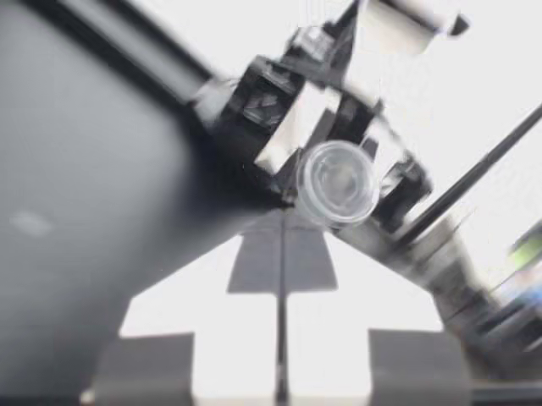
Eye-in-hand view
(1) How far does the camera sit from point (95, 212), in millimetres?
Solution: 432 mm, roughly.
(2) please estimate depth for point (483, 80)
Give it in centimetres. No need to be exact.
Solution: It's about 91 cm away.
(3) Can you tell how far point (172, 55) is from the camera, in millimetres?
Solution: 786 mm, roughly.
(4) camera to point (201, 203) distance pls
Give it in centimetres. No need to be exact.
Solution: It's roughly 55 cm from the lens.
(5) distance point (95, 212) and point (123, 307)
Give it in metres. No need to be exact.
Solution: That's roughly 0.09 m.
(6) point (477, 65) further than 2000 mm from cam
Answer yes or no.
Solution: no
